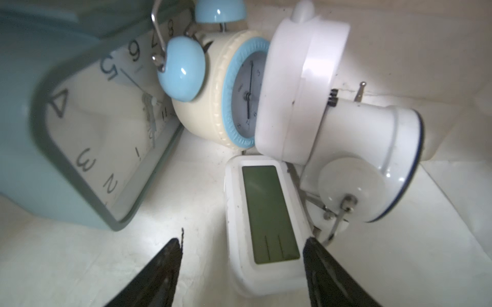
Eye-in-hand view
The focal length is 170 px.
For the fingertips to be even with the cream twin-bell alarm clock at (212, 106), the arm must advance 4.8 cm.
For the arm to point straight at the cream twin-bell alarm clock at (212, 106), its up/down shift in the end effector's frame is 6.3 cm up.
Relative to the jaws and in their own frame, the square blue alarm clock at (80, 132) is 7.1 cm to the left, 6.1 cm up and 0.7 cm forward.
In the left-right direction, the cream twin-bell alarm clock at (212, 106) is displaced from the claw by 2.0 cm to the left.
